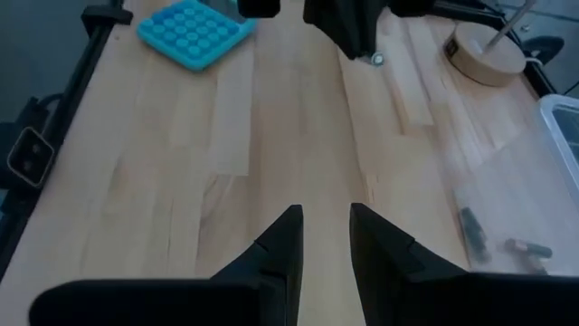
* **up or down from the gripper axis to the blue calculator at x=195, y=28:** up
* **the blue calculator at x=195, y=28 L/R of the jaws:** left
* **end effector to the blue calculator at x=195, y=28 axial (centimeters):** 34
